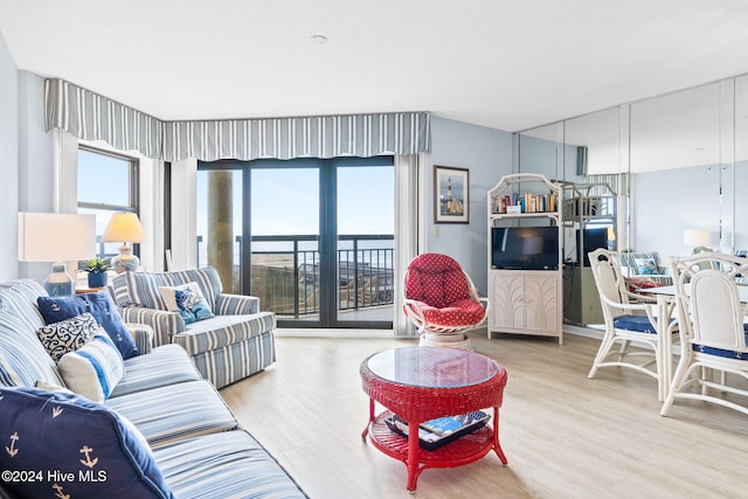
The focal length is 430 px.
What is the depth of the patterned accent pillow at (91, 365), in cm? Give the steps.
Edges: (66, 387), (118, 349)
Real span ≈ 26.2 cm
Apparent span = √((118 - 66)² + (387 - 349)²) = 64 px
Distance from the camera = focal length · real span / apparent span = 430 · 26.2 / 64 = 176.0 cm
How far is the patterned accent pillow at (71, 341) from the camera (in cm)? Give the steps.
Edges: (44, 348), (93, 316)
Real span ≈ 26.7 cm
Apparent span = √((93 - 44)² + (348 - 316)²) = 59 px
Distance from the camera = focal length · real span / apparent span = 430 · 26.7 / 59 = 194.6 cm
